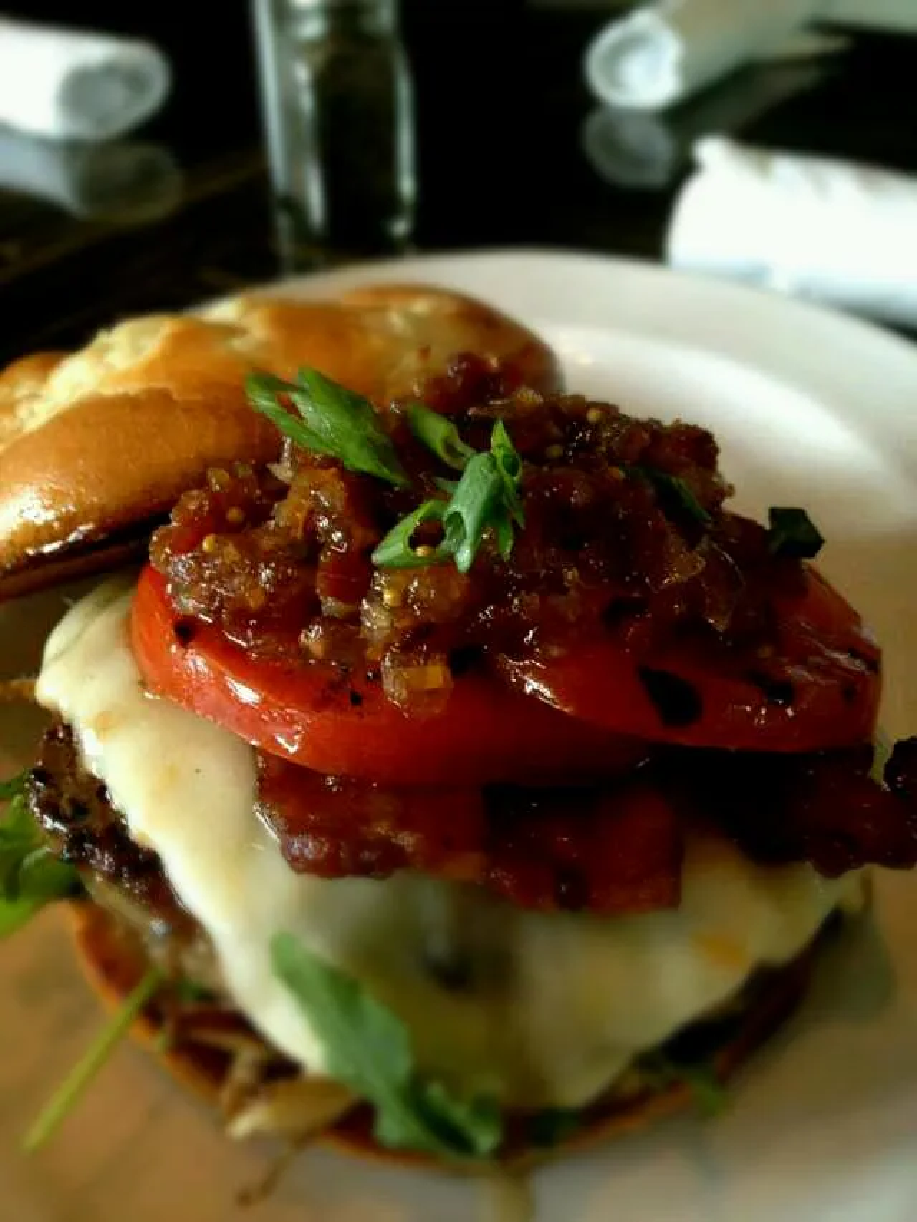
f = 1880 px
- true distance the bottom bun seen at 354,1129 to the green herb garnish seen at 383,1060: 0.03 metres
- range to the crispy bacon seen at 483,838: 0.26 metres
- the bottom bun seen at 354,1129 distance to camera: 0.27 metres
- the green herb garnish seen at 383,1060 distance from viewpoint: 0.24 metres
